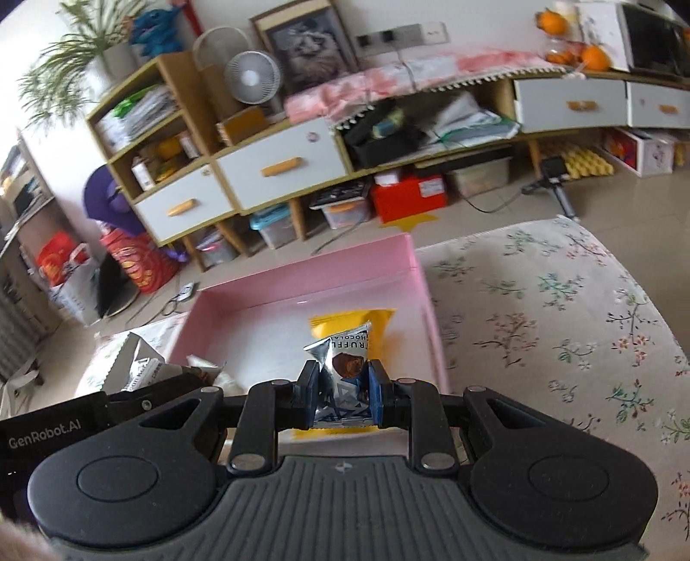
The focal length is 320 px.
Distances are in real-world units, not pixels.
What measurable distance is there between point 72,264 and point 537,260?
175.6cm

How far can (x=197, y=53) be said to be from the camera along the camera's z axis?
31.28 inches

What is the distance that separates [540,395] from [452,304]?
0.384 ft

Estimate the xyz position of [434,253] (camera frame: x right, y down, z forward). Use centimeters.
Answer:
(10.0, -4.4, 33.8)

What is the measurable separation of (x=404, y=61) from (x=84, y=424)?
103.5cm

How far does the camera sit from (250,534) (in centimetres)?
3.8

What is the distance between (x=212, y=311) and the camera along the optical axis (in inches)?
14.38

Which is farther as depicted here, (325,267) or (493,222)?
(493,222)

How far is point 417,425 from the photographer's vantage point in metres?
0.07

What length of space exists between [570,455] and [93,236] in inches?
76.82

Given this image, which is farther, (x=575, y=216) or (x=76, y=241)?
(x=76, y=241)

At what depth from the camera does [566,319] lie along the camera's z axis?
22.0 centimetres

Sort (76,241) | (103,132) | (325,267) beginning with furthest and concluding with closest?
(76,241) → (103,132) → (325,267)

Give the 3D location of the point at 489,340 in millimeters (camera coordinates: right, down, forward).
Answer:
(119, 37, 239)

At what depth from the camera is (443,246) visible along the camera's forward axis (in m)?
0.34

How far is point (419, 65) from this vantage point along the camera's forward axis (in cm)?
73.5

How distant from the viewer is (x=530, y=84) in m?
0.65

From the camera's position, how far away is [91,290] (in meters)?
1.28

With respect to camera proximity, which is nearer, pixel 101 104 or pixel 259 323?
pixel 259 323

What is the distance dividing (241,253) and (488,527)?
126.3 centimetres

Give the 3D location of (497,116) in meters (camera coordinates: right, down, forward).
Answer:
(0.464, -0.528, 0.770)

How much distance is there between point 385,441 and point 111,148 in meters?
1.24

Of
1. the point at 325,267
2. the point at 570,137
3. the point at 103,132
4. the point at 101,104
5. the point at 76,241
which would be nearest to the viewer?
the point at 325,267
